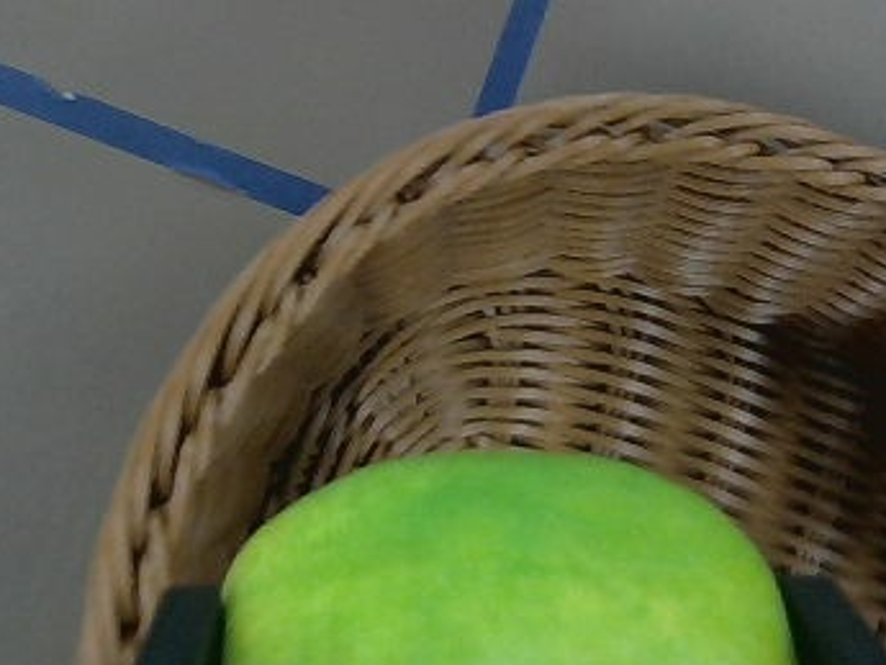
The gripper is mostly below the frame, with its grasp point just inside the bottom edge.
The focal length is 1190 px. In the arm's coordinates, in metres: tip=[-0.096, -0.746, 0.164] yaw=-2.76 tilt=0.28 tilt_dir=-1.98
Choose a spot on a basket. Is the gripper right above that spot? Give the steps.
Basket: pixel (728, 296)
Going straight down, the gripper lands at: (493, 635)
Error right in the picture ≈ 0.106 m
Error up in the picture ≈ 0.046 m
Picture right, in the arm's axes = (cos(yaw), sin(yaw)) = (cos(-2.76), sin(-2.76)) = (-0.928, -0.372)
Picture up, in the arm's axes = (-sin(yaw), cos(yaw)) = (0.372, -0.928)
Move = error right × picture right + error up × picture up = 0.106 × (-0.928, -0.372) + 0.046 × (0.372, -0.928) = (-0.081, -0.082) m
Target = tip + move = (-0.096, -0.746) + (-0.081, -0.082) = (-0.177, -0.828) m
Length of the move = √((-0.081)² + (-0.082)²) = 0.115 m
Lined up (within 0.02 m)? 0.115 ≥ 0.02, so no
